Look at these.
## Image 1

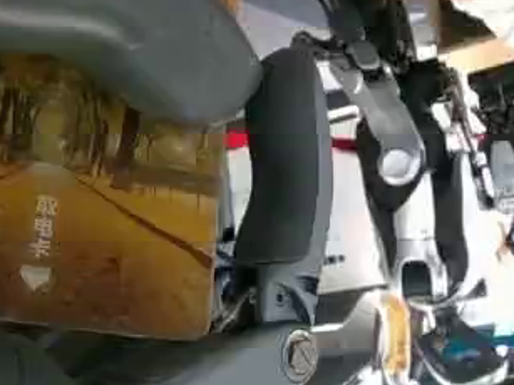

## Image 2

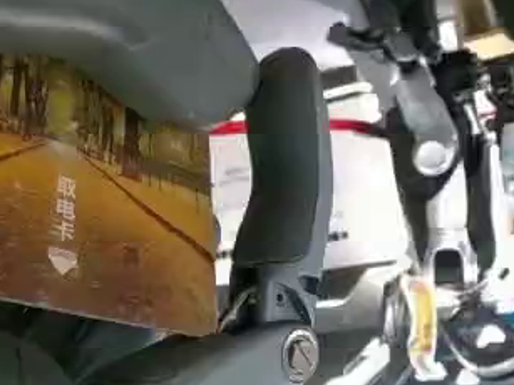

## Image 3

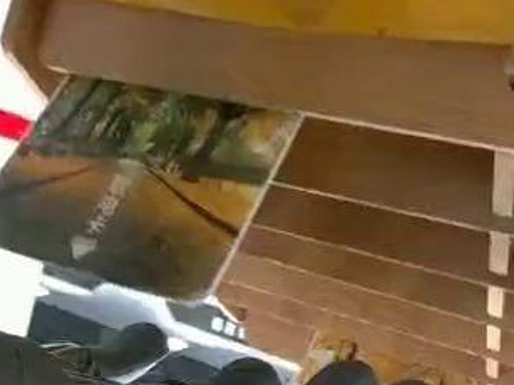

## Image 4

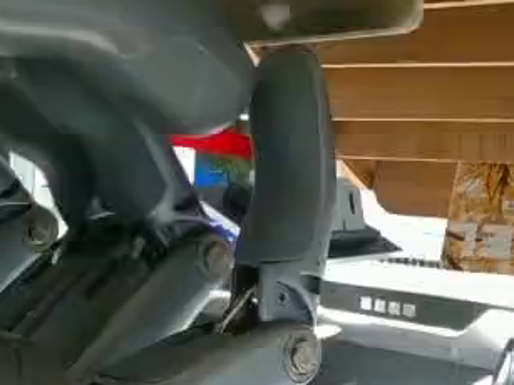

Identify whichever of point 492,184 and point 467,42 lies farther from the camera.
Looks like point 492,184.

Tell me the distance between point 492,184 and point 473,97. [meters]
Best guess: 0.04 m.

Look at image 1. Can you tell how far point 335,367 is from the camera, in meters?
It's 7.71 m away.

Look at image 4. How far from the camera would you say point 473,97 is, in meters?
It's 0.21 m away.

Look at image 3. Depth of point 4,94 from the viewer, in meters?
Roughly 3.55 m from the viewpoint.

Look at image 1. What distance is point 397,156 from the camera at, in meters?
About 1.71 m from the camera.

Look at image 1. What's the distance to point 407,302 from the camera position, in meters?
Approximately 1.76 m.

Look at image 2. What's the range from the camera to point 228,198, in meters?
Maybe 8.41 m.

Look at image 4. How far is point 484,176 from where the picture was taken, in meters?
Point 484,176 sits about 0.24 m away.

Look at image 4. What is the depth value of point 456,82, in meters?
Somewhere near 0.21 m.

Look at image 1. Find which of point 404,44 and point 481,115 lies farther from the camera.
Point 481,115 is deeper.

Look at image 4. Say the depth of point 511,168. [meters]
Point 511,168 sits about 0.24 m away.

